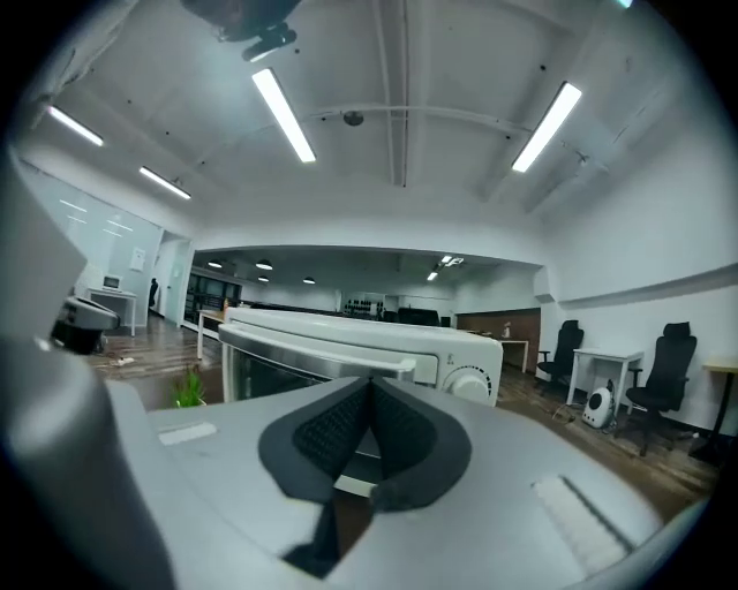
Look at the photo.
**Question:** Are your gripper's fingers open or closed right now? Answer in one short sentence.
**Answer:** The gripper is closed, with its fingertips meeting.

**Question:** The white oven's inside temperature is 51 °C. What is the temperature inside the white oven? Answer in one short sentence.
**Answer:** The inside of the white oven is at 51 °C.

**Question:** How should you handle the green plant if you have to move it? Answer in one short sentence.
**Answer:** Hold it gently by its base or container so the leaves aren't crushed.

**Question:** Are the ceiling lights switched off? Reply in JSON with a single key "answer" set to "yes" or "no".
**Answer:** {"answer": "no"}

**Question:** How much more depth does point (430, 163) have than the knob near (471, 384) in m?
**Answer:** 2.11

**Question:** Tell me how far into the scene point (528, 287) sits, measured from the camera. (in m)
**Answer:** 2.71

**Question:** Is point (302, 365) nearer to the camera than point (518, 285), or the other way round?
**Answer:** point (302, 365)

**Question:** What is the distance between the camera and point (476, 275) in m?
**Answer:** 4.11

